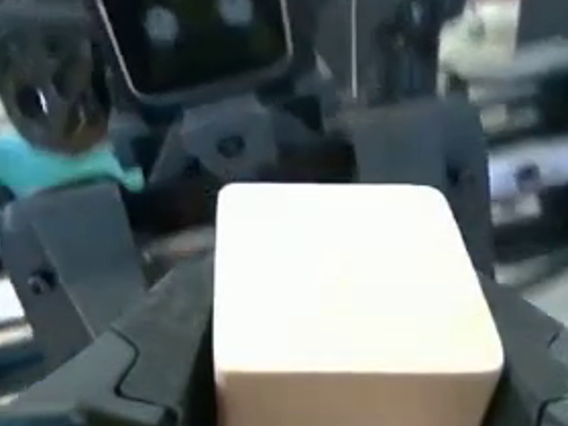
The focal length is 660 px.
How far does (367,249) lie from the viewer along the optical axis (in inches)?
3.12

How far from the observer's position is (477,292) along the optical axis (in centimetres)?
7.6

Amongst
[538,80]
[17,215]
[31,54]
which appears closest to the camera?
[17,215]

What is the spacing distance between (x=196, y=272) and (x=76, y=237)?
0.059 meters

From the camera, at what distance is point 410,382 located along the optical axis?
68 mm

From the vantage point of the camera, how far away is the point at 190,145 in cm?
15.7

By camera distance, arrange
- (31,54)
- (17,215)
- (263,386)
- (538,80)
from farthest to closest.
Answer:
(31,54) → (538,80) → (17,215) → (263,386)

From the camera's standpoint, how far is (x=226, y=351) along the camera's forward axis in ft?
0.220

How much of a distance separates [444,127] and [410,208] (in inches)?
2.76

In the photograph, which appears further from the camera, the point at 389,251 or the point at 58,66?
the point at 58,66

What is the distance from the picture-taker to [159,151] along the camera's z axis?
160mm

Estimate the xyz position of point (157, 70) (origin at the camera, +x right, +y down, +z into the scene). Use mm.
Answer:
(-30, -34, 155)

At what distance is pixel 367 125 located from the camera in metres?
0.146

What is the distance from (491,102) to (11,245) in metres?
0.115

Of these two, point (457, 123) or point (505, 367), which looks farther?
point (457, 123)

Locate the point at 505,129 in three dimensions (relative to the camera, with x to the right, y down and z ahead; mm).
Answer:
(54, -21, 163)

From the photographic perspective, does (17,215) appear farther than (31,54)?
No

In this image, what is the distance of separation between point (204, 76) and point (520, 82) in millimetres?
76

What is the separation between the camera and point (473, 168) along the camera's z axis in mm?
154

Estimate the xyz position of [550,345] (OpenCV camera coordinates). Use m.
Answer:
(0.029, 0.014, 0.074)

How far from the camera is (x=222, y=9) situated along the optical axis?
0.150 meters

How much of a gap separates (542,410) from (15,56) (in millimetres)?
220
